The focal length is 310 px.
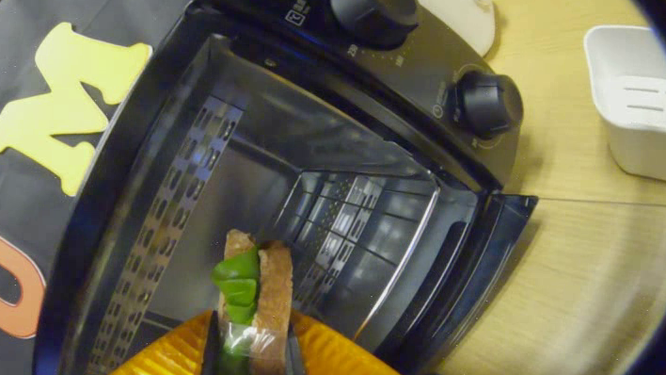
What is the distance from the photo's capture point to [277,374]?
9.6 centimetres

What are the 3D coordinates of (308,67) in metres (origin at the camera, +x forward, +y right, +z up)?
(0.103, -0.006, 0.049)

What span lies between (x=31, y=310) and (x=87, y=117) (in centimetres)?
47.8

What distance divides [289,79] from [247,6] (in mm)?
37

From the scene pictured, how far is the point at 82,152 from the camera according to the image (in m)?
0.401

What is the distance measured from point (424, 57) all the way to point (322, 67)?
4.8cm

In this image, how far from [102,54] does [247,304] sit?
0.589 meters

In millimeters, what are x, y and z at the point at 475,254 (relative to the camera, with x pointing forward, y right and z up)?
(138, 75, -36)

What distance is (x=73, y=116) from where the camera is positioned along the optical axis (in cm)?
38.6

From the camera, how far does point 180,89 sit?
9.2cm

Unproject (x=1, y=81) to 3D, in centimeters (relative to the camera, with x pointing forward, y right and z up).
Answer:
(29.3, -65.2, 27.7)

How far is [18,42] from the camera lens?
29.6cm

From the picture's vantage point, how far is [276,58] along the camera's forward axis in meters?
0.101

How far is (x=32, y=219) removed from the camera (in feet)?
1.160

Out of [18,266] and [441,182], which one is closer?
[441,182]

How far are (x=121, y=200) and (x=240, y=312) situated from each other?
6.9cm

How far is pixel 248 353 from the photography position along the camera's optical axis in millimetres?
99

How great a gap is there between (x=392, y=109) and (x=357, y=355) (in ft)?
0.342

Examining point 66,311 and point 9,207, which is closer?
point 66,311

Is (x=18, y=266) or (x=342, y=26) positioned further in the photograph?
(x=18, y=266)

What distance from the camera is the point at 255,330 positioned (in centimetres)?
10.5
